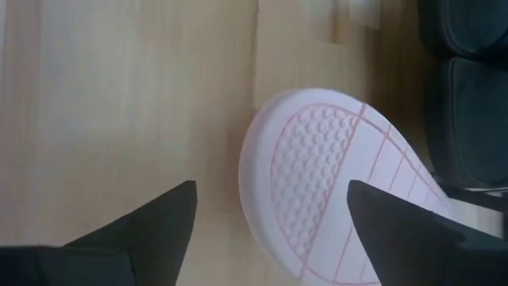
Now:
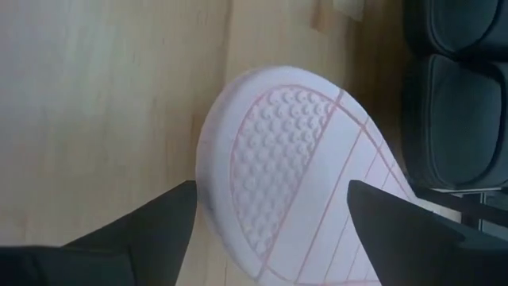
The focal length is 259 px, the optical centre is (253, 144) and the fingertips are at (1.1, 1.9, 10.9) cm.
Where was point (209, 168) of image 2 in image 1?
[252, 182]
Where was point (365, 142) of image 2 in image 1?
[390, 148]
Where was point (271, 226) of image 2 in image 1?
[308, 230]
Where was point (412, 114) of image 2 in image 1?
[435, 116]
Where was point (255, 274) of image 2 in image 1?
[297, 274]
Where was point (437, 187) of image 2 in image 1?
[469, 186]
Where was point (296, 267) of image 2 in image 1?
[333, 267]
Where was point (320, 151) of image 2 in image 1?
[348, 160]
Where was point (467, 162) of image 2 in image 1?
[498, 160]
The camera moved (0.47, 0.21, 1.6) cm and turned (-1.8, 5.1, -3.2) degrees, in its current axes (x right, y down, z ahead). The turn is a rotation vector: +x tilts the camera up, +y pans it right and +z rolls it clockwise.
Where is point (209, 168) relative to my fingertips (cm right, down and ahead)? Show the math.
In image 1: (252, 182)
Lens distortion: small
With the camera's turn undone = (252, 182) rotated by (1.8, -5.1, 3.2) degrees = (227, 173)
Shift in x = 227 - 209 = 18 px
Pixels from centre = 227 - 253 = -26 px
Depth = (focal length * move right - pixels from centre * move ahead) / shift = (259 * 0.47 - (-26) * 1.6) / 18 = (121.73 - (-41.6)) / 18 = 163.33 / 18 = 9.1 cm
Right of the camera = (x - centre x) * depth / focal length = (209 - 253) * 9.1 / 259 = -1.5 cm
Down from the camera = (y - centre y) * depth / focal length = (168 - 144) * 9.1 / 259 = 0.8 cm
From the fingertips = (right, down, depth) - fingertips = (-1.5, 0.8, 9.1) - (1.1, 1.9, 10.9) = (-2.6, -1.1, -1.8) cm
Would closing now pinch that exact spot? maybe
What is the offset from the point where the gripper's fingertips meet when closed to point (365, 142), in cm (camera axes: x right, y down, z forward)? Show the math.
In image 1: (390, 148)
Lens distortion: small
With the camera's turn undone = (390, 148) rotated by (1.8, -5.1, 3.2) degrees = (362, 147)
Shift in y = 147 - 142 = 5 px, too small to triangulate
Depth by eye: about 13.7 cm
Right of the camera = (x - centre x) * depth / focal length = (365 - 253) * 13.7 / 259 = 5.9 cm
Down from the camera = (y - centre y) * depth / focal length = (142 - 144) * 13.7 / 259 = -0.1 cm
From the fingertips = (right, down, depth) - fingertips = (5.9, -0.1, 13.7) - (1.1, 1.9, 10.9) = (4.8, -2.0, 2.8) cm
Would closing now pinch that exact spot? no
